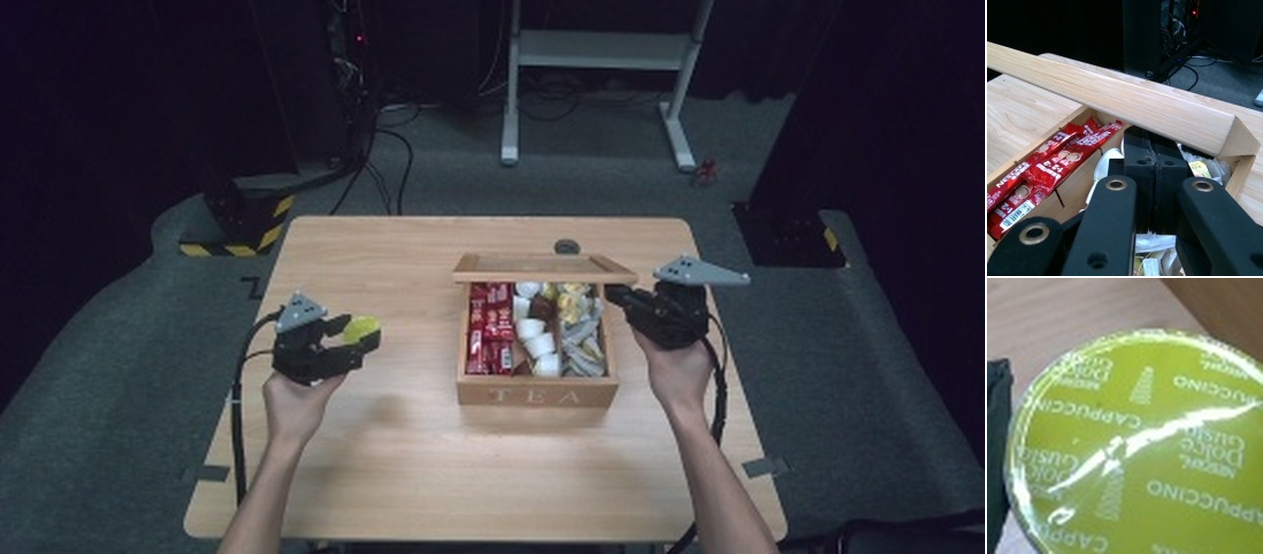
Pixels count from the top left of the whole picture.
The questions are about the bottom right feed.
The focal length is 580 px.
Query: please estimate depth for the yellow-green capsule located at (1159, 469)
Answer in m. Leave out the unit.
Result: 0.084
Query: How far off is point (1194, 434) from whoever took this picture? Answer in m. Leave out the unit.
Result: 0.087
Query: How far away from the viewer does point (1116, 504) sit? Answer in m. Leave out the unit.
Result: 0.081
